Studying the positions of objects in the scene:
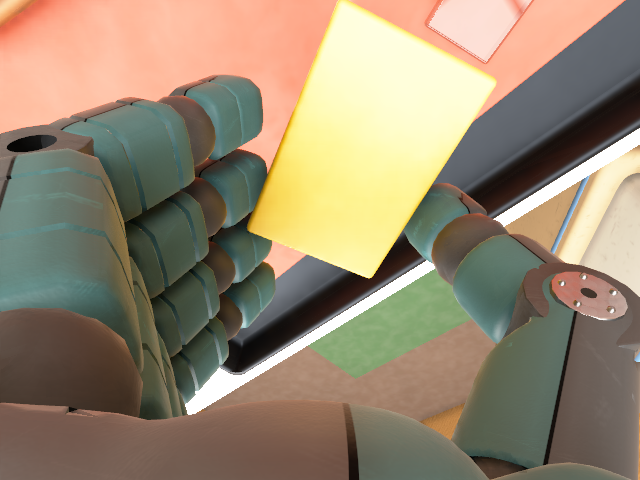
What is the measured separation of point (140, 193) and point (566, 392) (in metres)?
0.111

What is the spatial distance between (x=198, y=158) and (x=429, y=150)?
7.9cm

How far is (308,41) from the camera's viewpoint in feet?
0.883

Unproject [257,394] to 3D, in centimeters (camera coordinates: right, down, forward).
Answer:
(-29.3, 72.5, 189.9)

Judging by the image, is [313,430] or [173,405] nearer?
[313,430]

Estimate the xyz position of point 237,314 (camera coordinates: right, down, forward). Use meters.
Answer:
(-0.036, 0.032, 0.175)

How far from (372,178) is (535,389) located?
3.49 inches

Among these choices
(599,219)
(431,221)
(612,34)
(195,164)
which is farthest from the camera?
(599,219)

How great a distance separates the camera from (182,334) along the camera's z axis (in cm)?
14.1

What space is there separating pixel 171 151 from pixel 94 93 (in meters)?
0.238

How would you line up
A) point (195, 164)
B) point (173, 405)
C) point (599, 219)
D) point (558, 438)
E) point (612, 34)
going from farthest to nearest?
point (599, 219) → point (612, 34) → point (195, 164) → point (173, 405) → point (558, 438)

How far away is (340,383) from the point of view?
181.7cm

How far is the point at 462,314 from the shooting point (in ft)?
4.939

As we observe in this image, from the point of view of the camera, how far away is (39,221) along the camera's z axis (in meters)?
0.063

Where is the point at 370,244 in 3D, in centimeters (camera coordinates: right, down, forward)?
(2.1, 0.2, 16.6)

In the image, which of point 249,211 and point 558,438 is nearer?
point 558,438

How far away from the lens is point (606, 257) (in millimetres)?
670

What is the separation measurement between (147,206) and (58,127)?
27 mm

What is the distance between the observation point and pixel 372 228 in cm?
16.2

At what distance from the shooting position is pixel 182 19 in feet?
0.868

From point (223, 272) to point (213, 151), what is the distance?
0.047m

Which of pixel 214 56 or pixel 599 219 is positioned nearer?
pixel 214 56

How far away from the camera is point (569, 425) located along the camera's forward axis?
7.8cm
